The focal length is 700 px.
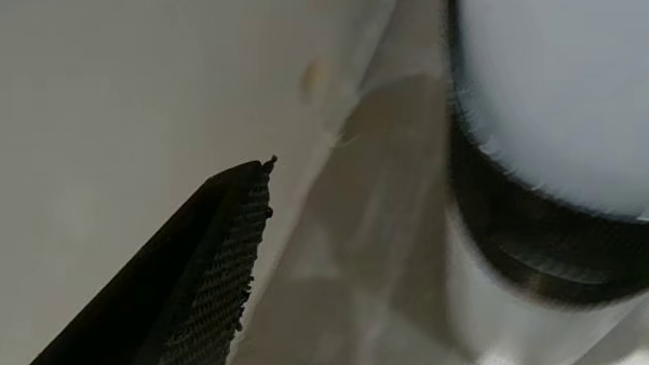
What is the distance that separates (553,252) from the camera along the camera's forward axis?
113 mm

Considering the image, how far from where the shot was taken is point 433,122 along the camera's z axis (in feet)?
1.00

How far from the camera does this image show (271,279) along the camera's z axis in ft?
0.96

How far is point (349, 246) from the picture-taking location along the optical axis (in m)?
0.29

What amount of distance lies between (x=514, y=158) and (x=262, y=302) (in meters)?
0.20

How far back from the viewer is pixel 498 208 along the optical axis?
0.11 metres

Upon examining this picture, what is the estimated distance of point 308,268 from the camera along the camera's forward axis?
291mm

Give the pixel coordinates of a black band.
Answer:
[576,243]

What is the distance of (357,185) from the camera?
30.0 centimetres

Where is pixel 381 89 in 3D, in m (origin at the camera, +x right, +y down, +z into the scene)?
(0.027, -0.042, 0.316)

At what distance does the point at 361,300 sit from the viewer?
0.923ft

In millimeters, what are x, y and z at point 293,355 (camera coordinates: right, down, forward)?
(-12, 69, 279)

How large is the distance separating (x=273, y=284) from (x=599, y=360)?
134 mm
